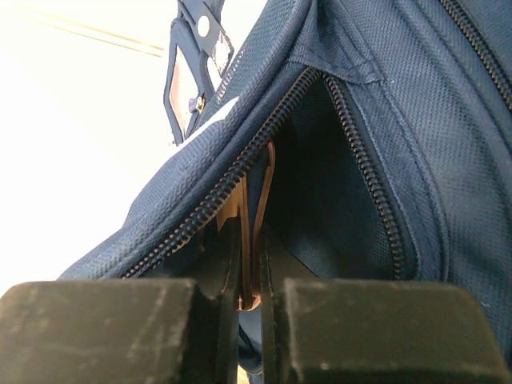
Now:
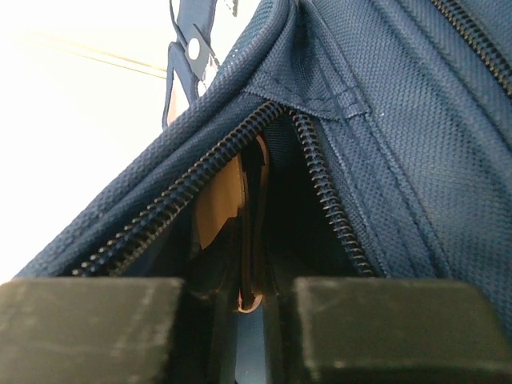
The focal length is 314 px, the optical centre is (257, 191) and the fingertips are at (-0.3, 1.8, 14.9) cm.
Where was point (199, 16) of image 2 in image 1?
out of view
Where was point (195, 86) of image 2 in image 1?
[205, 62]
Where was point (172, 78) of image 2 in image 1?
[175, 55]
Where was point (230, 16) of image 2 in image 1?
out of view
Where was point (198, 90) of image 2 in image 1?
[207, 66]
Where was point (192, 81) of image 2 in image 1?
[201, 57]
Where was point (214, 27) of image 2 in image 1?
[223, 5]
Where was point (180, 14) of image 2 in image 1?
out of view
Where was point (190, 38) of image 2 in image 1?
[199, 16]
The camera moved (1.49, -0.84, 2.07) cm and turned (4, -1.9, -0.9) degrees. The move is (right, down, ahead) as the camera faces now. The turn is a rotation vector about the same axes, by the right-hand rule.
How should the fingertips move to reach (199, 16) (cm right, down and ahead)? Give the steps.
Match in image 1: out of view, so can't triangulate
Estimated depth ≈ 21.7 cm
Right of the camera = (x − centre x) × depth ÷ focal length = (199 − 257) × 21.7 ÷ 314 = -4.0 cm
Down from the camera = (y − centre y) × depth ÷ focal length = (16 − 191) × 21.7 ÷ 314 = -12.1 cm
From the fingertips = (right, down, depth) − fingertips = (-4.0, -12.1, 21.7) − (-0.3, 1.8, 14.9) = (-3.7, -13.9, 6.8) cm
Between the fingers? no
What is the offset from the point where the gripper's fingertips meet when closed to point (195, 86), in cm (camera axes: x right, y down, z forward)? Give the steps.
Match in image 1: (205, 62)
Lens distortion: small
With the camera's turn undone = (205, 62) rotated by (-4, 1.9, 0.9) degrees = (219, 87)
Parallax in x = 219 − 195 = 24 px
Pixels from centre = 219 − 257 = -38 px
Depth = (focal length × move right − pixels from centre × move ahead) ÷ parallax = (314 × 1.49 − (-38) × 2.07) ÷ 24 = (467.86 − (-78.66)) ÷ 24 = 546.52 ÷ 24 = 22.8 cm
Right of the camera = (x − centre x) × depth ÷ focal length = (195 − 257) × 22.8 ÷ 314 = -4.5 cm
Down from the camera = (y − centre y) × depth ÷ focal length = (86 − 191) × 22.8 ÷ 314 = -7.6 cm
From the fingertips = (right, down, depth) − fingertips = (-4.5, -7.6, 22.8) − (-0.3, 1.8, 14.9) = (-4.2, -9.4, 7.9) cm
Between the fingers? no
